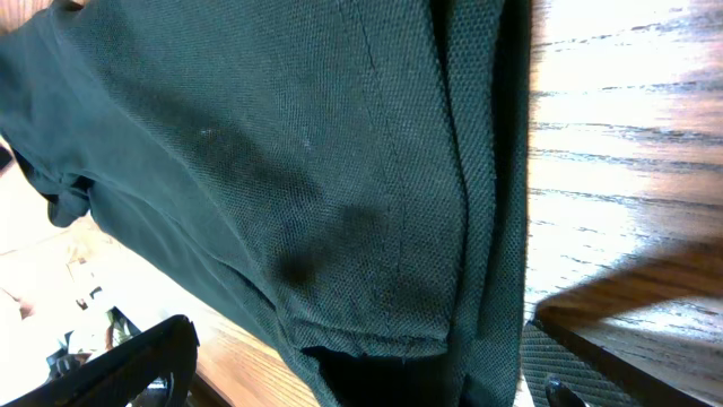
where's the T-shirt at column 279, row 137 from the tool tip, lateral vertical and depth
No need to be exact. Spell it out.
twenty-three millimetres left, forty-three millimetres up and thirty-five millimetres forward
